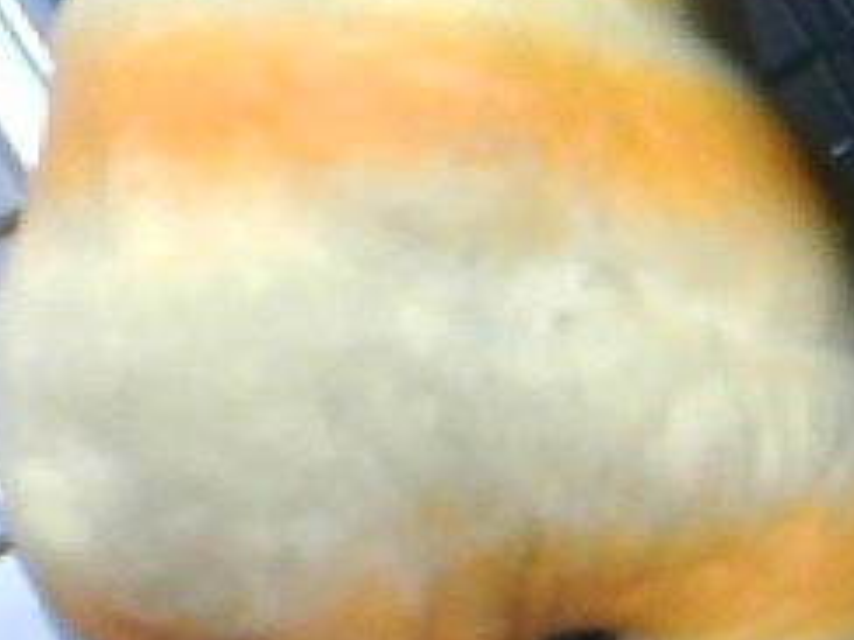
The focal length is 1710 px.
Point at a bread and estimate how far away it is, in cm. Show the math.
Location: (439, 337)
Opposite edges: (6, 489), (794, 143)
Size in the image = √((794 − 6)² + (489 − 143)²) = 861 px
Physical size ≈ 6.1 cm
Depth = focal length × physical size / size in the image = 1710 × 6.1 / 861 = 12.1 cm
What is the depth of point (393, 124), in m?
0.116
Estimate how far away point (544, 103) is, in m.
0.118
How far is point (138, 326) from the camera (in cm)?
11.5
